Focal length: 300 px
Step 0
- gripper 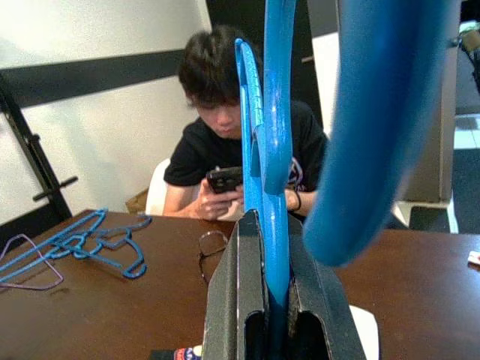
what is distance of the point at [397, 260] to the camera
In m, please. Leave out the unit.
0.408
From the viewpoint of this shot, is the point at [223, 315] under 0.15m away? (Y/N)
Y.
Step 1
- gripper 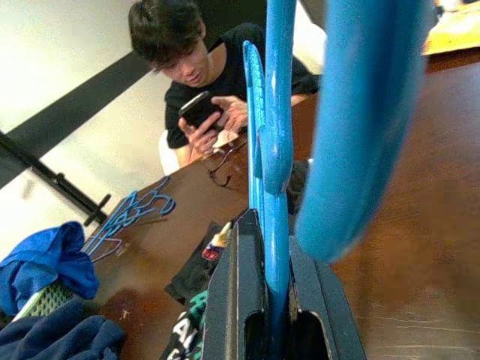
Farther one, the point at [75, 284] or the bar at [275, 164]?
point at [75, 284]
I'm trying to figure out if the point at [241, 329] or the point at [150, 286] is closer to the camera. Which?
point at [241, 329]
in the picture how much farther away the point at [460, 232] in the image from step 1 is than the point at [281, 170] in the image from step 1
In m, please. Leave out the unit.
0.139
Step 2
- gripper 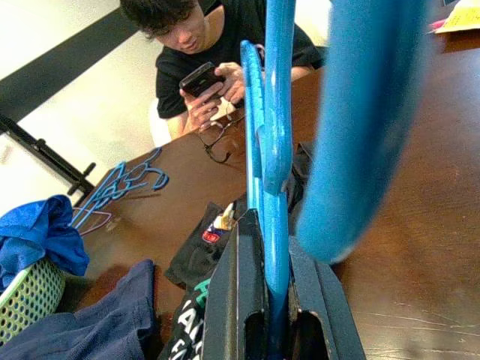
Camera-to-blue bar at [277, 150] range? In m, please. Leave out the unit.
0.065
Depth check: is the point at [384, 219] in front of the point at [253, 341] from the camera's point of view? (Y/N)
N.
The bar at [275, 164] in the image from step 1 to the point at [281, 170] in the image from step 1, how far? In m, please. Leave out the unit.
0.002
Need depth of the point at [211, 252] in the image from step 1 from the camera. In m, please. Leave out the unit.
0.381
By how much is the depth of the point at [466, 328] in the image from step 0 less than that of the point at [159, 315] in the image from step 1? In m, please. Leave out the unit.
0.076
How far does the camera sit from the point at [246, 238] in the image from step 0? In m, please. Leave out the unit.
0.082
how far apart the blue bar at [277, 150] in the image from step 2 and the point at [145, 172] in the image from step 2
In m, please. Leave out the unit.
0.722
